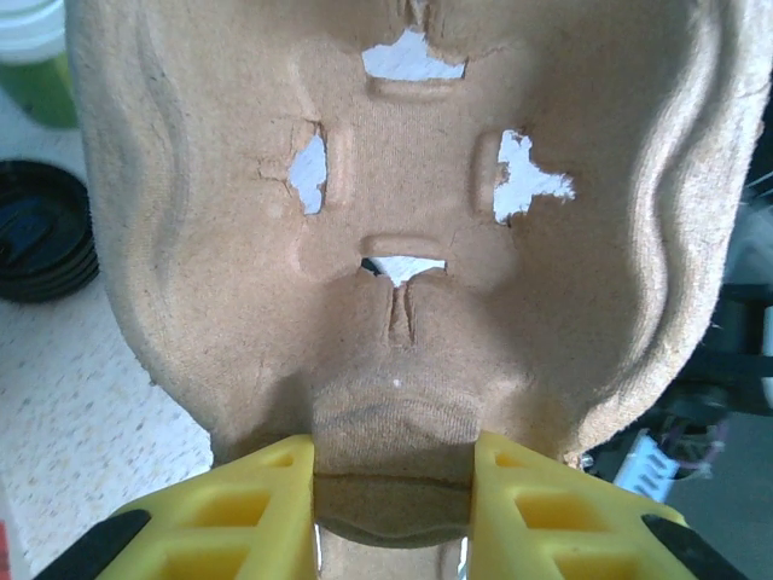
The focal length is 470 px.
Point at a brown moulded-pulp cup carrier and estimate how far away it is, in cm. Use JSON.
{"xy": [399, 181], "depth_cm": 11.0}
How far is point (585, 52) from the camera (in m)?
0.09
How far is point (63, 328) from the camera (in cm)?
33.3
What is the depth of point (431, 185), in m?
0.11
